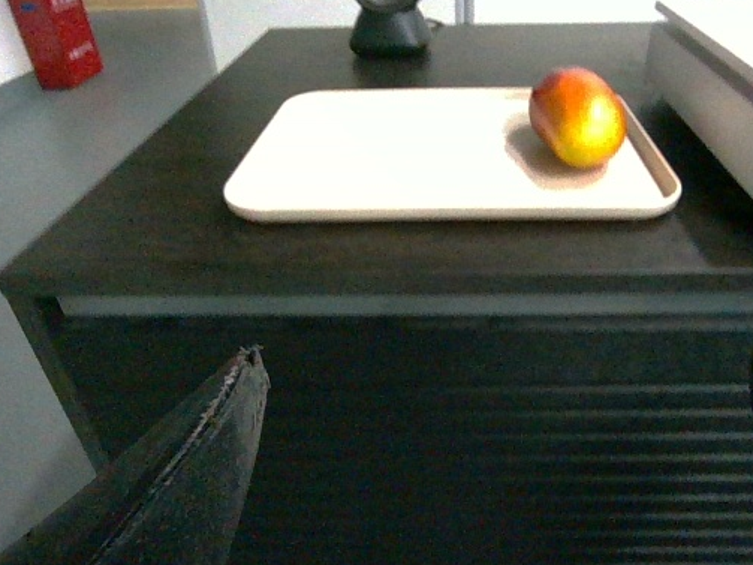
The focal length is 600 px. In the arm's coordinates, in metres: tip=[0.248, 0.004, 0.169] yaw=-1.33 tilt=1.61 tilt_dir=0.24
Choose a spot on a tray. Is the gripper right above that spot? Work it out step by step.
Tray: at (313, 174)
Going straight down, the gripper lands: below the image
Error right in the image ≈ -0.109 m
Error up in the image ≈ 0.337 m
Image right, in the arm's axes = (cos(yaw), sin(yaw)) = (cos(-1.33), sin(-1.33)) = (0.238, -0.971)
Image up, in the arm's axes = (-sin(yaw), cos(yaw)) = (0.971, 0.238)
Move = error right · image right + error up · image up = -0.109 · (0.238, -0.971) + 0.337 · (0.971, 0.238) = (0.301, 0.186) m
New position = tip + move = (0.248, 0.004) + (0.301, 0.186) = (0.549, 0.190) m
Distance to move = √(0.301² + 0.186²) = 0.354 m
Lined up (within 0.02 m)? 0.354 ≥ 0.02, so no
